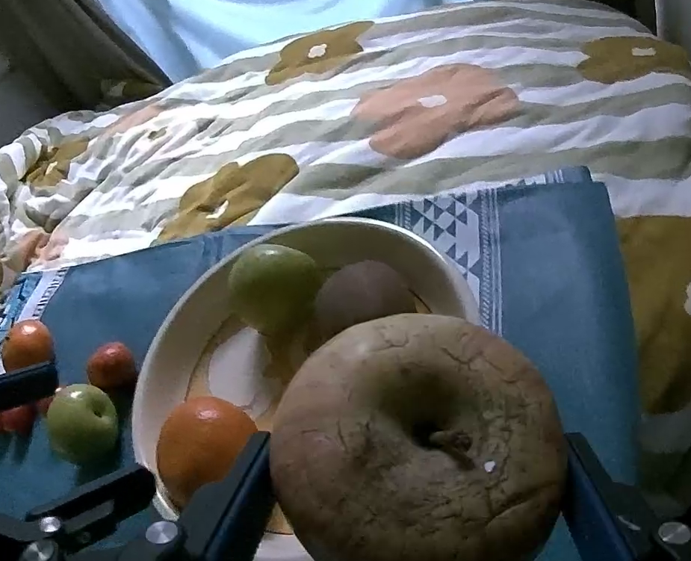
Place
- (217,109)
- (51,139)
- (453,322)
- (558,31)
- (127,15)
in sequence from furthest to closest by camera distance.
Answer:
(127,15) → (51,139) → (217,109) → (558,31) → (453,322)

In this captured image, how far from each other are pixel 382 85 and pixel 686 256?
0.640 meters

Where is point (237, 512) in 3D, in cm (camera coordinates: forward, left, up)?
(8.2, 2.3, -4.6)

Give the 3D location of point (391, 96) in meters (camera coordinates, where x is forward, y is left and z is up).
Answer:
(0.792, -0.076, 0.339)

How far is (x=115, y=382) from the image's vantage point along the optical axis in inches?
11.42

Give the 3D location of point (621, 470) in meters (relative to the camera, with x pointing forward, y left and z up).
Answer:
(0.154, -0.114, -0.079)

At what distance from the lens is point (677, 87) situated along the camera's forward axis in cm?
53.1

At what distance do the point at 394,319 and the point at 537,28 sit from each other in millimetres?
987

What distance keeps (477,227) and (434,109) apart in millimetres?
518

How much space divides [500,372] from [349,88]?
882mm

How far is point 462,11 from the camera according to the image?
0.936 m

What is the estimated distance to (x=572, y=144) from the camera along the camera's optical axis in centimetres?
57.0

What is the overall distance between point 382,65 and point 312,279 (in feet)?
2.613

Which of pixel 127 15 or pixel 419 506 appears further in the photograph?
pixel 127 15

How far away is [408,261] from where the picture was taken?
25.0 centimetres

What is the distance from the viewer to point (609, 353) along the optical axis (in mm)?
191

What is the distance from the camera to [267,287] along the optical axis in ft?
0.805

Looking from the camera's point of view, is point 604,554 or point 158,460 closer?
point 604,554

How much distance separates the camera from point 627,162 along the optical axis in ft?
1.654

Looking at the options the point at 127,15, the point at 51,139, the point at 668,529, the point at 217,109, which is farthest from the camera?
the point at 127,15

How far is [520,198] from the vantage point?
0.277m

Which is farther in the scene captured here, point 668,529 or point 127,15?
point 127,15

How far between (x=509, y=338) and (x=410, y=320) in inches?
5.40
